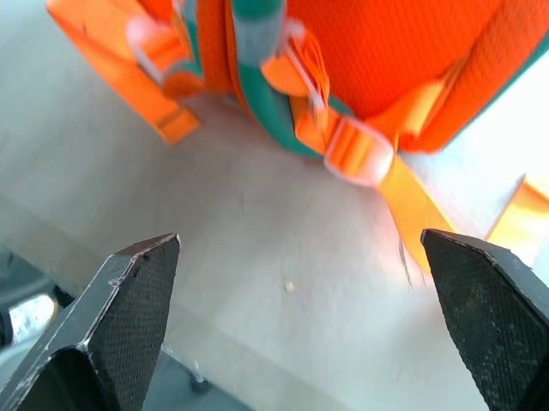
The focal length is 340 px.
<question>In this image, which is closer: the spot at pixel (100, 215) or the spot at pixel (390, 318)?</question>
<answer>the spot at pixel (390, 318)</answer>
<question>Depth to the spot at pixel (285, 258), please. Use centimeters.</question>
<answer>17.5cm</answer>
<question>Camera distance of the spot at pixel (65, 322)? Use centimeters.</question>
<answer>6.1cm</answer>
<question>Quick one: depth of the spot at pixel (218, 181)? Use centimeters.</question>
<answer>19.2cm</answer>
